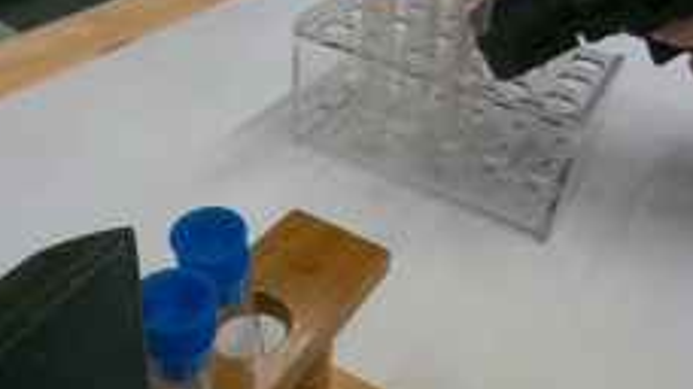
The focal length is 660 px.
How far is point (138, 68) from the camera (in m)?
0.423
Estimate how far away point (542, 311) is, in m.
0.300
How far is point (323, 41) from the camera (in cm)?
32.9
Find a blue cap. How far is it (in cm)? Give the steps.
Location: (177, 290)
Edges: (177, 268), (177, 378)
Size in pixels = 378 − 268 = 110 px
True size ≈ 2.2 cm
Depth = focal length × true size ÷ size in pixels = 660 × 2.2 ÷ 110 = 13.2 cm
